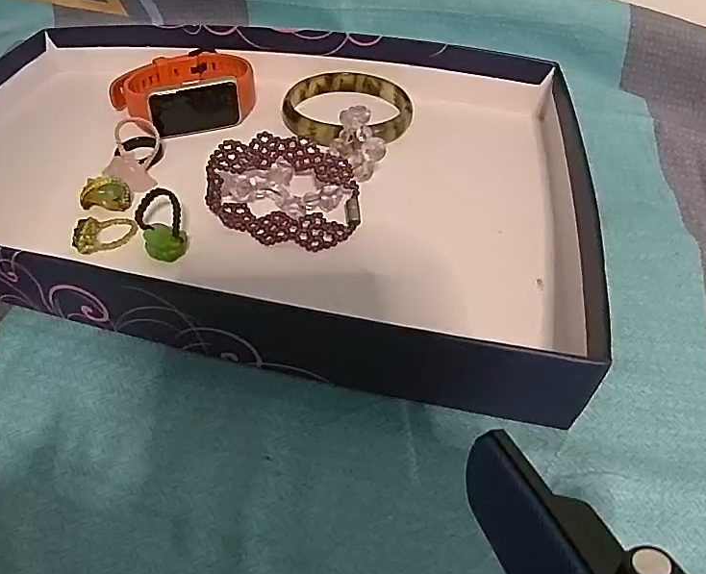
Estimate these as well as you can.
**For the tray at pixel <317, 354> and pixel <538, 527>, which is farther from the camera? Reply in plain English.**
The tray at pixel <317, 354> is further away.

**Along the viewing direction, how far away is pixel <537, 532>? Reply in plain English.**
About 8.7 centimeters from the camera.

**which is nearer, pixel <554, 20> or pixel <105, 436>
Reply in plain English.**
Pixel <105, 436>, it seems.

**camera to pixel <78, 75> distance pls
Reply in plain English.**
Pixel <78, 75> sits about 30.8 centimeters away.

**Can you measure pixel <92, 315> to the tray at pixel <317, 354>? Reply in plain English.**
7.5 centimeters

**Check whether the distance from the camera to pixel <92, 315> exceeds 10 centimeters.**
yes

